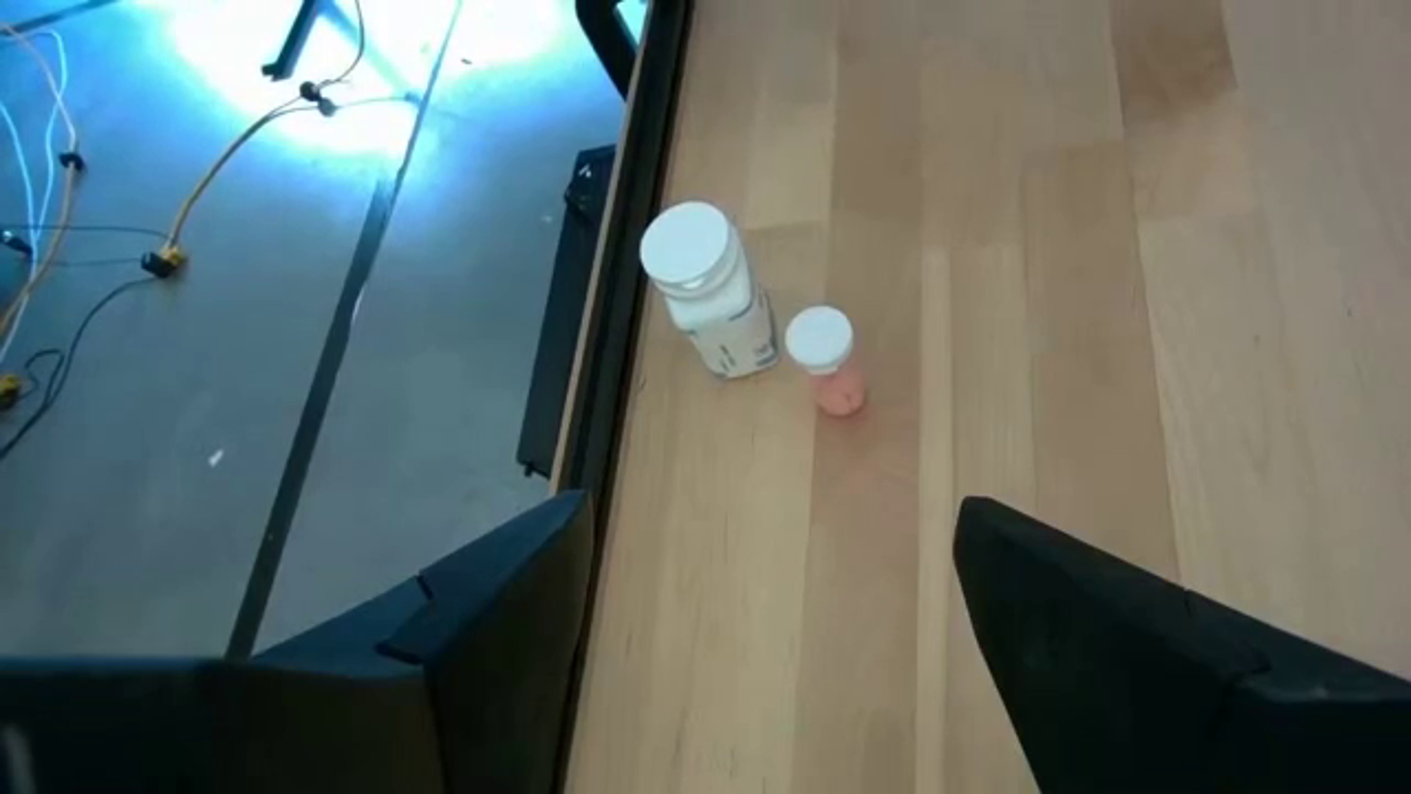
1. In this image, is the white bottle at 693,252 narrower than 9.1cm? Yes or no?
Yes
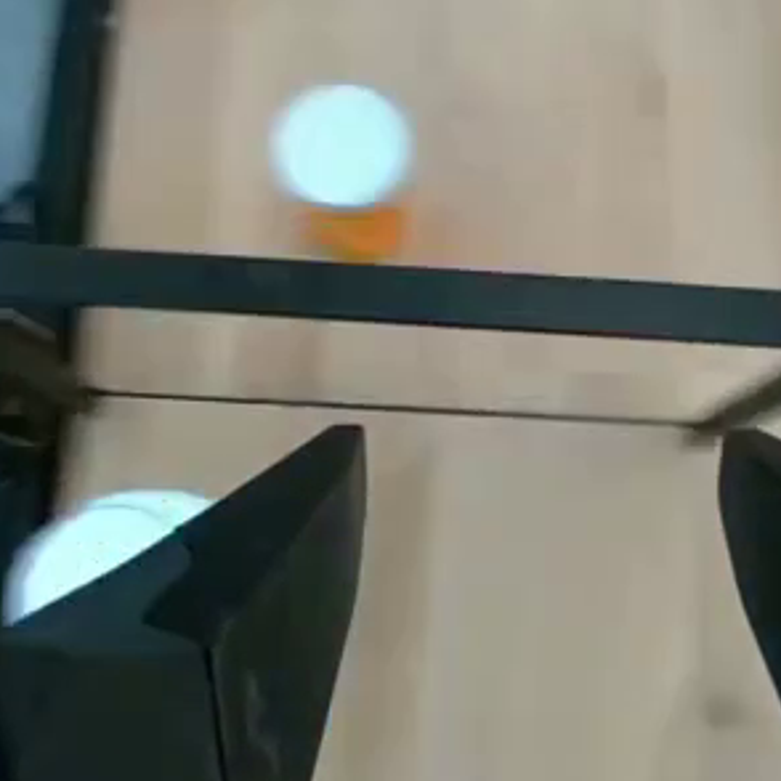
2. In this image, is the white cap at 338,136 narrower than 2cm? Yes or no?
No
